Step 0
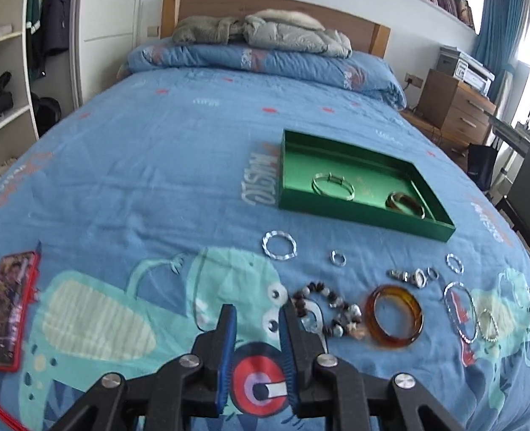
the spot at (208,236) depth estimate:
29.7 cm
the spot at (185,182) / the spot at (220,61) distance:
108.7 cm
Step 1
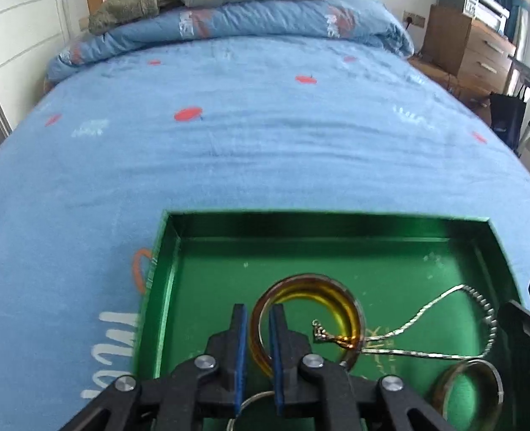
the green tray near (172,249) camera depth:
18.7 cm
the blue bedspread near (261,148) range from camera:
29.3 cm
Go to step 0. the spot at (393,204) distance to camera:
39.4 cm
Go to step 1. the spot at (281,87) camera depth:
42.3 cm
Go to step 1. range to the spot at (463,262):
19.2 cm
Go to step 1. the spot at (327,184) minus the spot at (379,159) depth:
-3.9 cm
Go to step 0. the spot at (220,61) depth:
115.2 cm
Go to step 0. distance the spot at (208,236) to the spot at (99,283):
13.7 cm
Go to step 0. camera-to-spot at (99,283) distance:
22.9 cm
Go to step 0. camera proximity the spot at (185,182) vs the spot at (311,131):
The spot at (185,182)
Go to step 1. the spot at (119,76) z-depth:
54.8 cm
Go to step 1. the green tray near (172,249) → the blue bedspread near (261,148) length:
16.1 cm
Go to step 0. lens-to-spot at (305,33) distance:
112.5 cm
